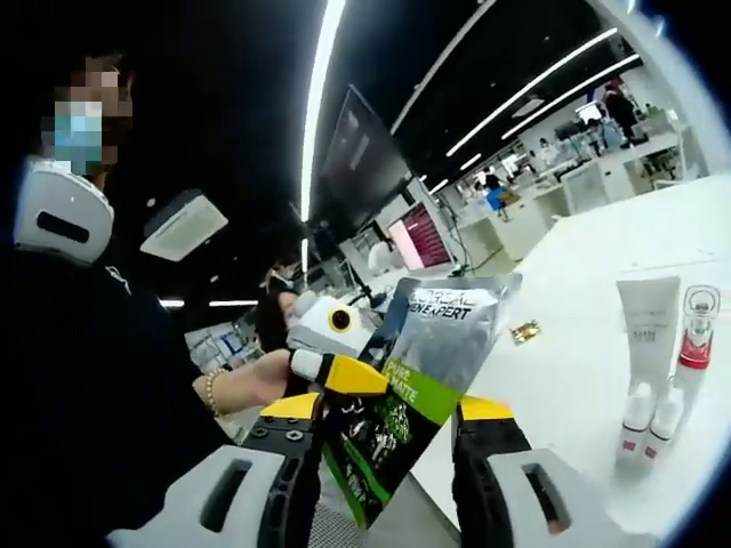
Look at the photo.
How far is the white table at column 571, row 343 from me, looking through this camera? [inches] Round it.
12 inches.
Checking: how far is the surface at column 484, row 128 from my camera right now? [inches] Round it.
171 inches.
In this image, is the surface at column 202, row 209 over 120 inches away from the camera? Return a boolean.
False
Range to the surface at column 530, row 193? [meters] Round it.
2.28 meters.
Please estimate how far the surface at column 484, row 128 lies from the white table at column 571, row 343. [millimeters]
5891 millimeters.
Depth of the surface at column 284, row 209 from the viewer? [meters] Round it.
3.85 meters.
